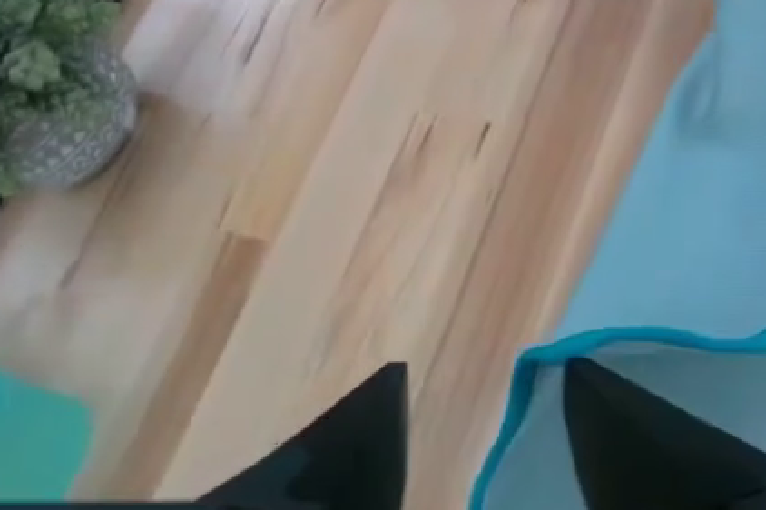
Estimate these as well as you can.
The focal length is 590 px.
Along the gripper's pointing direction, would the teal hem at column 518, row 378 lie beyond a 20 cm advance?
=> No
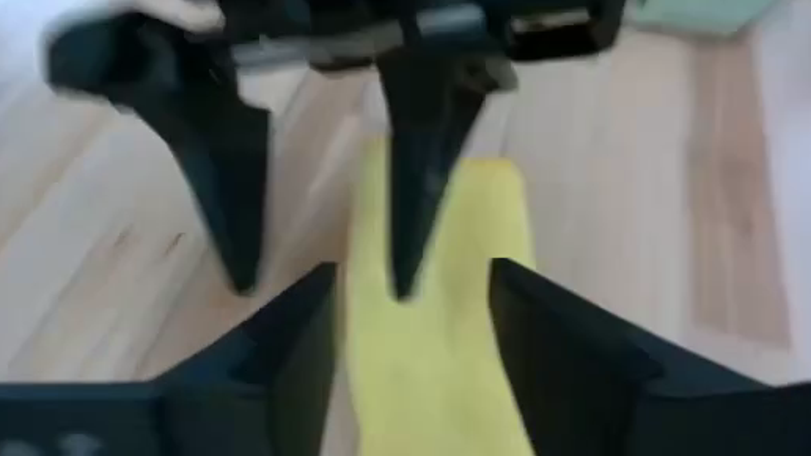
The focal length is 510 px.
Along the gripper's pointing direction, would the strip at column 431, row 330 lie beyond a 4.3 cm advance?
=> Yes
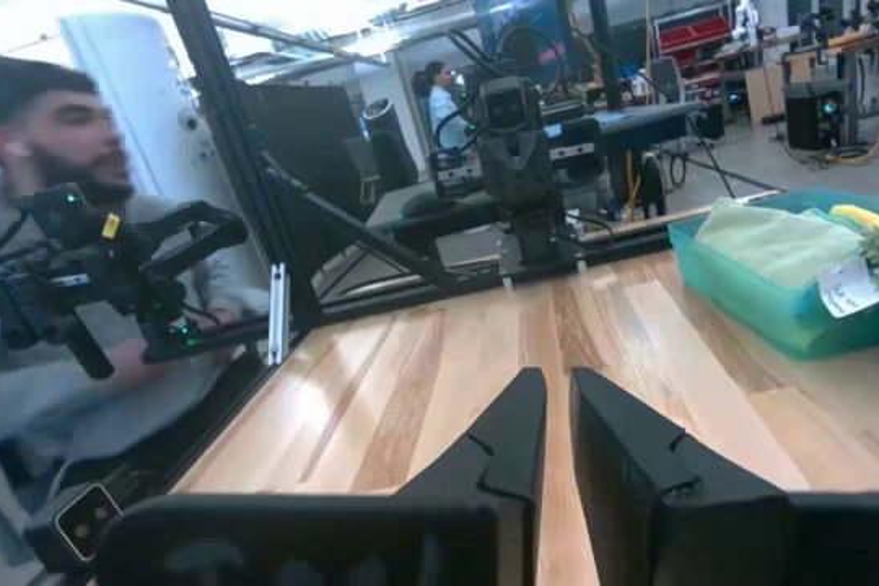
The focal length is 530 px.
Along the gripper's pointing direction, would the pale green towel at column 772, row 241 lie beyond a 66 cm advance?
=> No
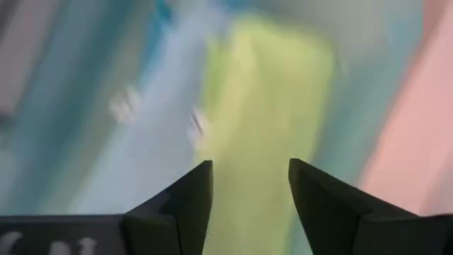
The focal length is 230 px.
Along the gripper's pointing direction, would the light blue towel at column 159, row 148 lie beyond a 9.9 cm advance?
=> No
